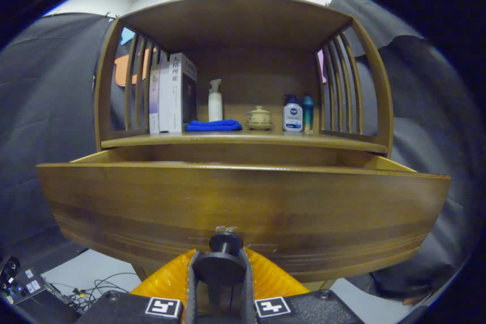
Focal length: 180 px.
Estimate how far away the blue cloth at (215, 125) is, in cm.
46.3
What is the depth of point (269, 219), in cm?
13.6
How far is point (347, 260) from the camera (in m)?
0.140
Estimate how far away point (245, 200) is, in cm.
13.3
